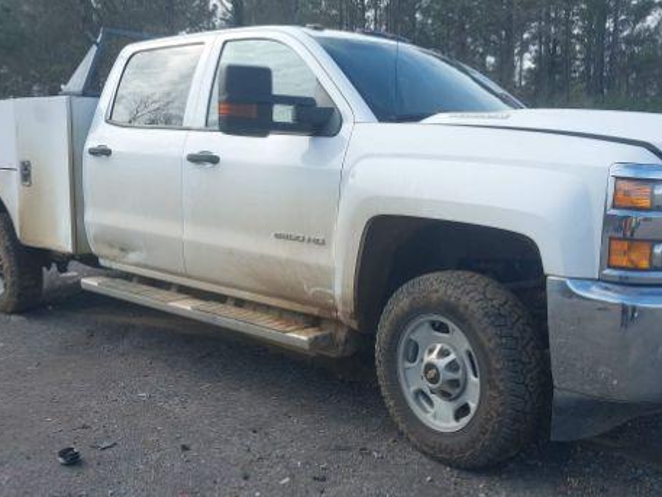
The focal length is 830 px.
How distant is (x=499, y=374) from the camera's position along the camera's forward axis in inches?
136

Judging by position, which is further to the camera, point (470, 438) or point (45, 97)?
point (45, 97)

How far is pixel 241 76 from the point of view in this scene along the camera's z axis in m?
3.93

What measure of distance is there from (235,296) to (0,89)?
24622mm

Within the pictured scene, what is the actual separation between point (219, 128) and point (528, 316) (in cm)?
194

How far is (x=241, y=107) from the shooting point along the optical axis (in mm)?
3960

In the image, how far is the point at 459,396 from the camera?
3.71 metres

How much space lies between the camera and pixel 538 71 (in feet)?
148

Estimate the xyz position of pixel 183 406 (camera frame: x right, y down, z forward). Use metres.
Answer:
(-0.84, 0.90, 4.71)

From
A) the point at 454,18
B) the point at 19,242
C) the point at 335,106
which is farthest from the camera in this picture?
the point at 454,18

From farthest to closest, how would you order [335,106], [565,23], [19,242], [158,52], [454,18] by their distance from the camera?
1. [565,23]
2. [454,18]
3. [19,242]
4. [158,52]
5. [335,106]

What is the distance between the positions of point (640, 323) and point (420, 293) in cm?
104

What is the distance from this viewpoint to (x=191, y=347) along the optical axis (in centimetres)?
588

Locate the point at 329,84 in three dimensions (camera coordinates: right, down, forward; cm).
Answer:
(-1, -85, 432)

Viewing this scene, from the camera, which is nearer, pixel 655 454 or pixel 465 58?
pixel 655 454

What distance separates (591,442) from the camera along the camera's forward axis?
13.2 feet

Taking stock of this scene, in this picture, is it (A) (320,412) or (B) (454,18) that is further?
(B) (454,18)

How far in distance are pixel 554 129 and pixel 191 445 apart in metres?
2.32

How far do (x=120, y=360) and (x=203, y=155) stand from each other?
1.71 metres

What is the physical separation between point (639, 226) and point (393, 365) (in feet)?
4.47

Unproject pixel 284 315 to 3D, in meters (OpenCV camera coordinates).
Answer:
(-0.26, 0.38, 4.65)

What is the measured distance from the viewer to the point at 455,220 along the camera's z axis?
3.56 metres

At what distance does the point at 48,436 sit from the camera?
14.2 feet
